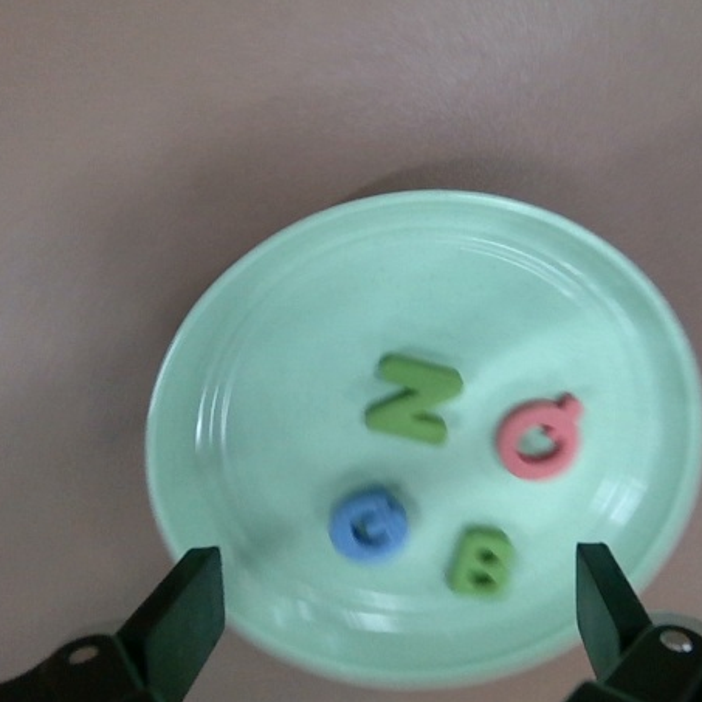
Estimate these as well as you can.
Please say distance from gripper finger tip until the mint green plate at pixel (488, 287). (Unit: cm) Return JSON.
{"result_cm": 9.9}

